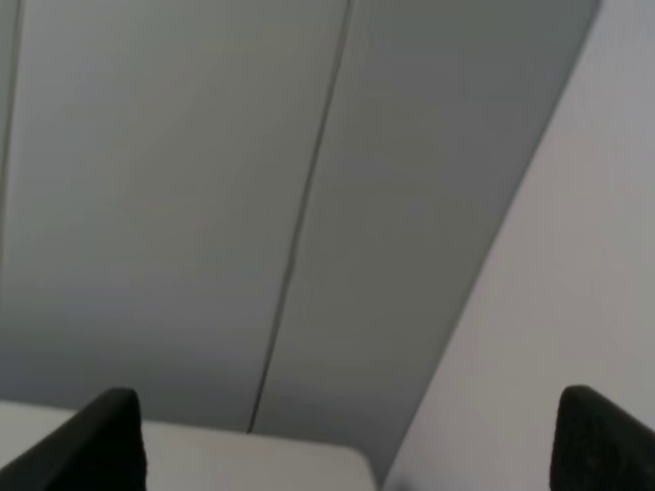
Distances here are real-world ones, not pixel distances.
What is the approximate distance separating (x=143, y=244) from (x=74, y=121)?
141 millimetres

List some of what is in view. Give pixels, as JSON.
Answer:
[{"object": "table", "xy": [257, 461]}]

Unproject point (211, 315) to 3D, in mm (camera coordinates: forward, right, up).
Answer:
(708, -134, -78)

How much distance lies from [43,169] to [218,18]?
0.22m

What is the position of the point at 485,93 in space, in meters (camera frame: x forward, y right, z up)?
(0.629, 0.156, 0.154)

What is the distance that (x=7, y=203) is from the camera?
609 mm

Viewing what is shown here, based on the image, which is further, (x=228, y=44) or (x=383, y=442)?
(x=383, y=442)

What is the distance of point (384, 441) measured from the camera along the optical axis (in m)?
0.85

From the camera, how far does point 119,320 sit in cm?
69.4

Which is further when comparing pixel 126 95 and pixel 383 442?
pixel 383 442

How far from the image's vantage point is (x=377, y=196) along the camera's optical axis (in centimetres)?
66.5

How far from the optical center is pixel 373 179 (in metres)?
0.66

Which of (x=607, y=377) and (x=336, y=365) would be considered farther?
(x=336, y=365)

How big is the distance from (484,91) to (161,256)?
37.4cm

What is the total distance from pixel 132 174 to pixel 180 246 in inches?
3.58

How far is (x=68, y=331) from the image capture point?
0.69 meters

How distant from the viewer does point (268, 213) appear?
2.148 ft

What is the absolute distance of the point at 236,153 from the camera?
24.33 inches
